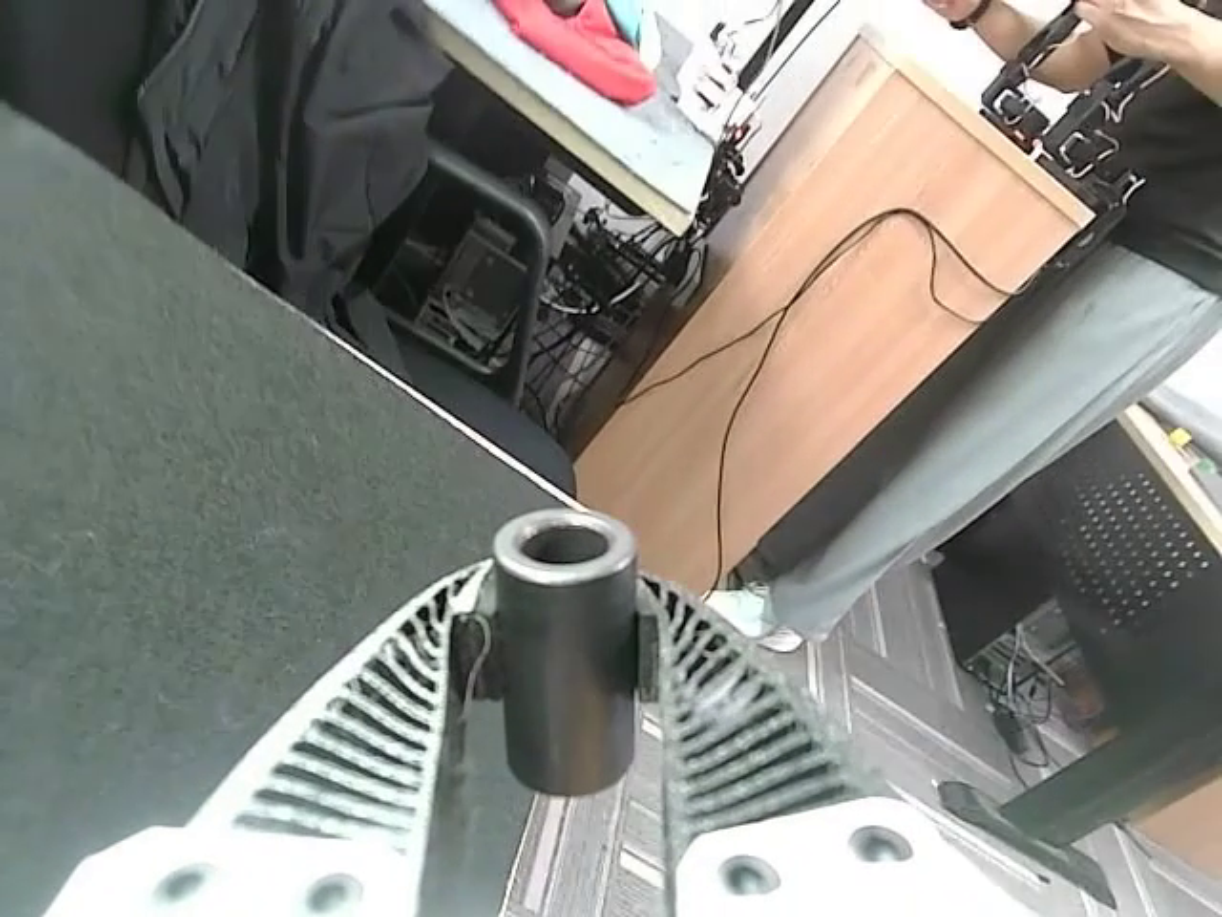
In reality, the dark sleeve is 0.020 m wide.
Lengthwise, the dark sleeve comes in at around 0.042 m.
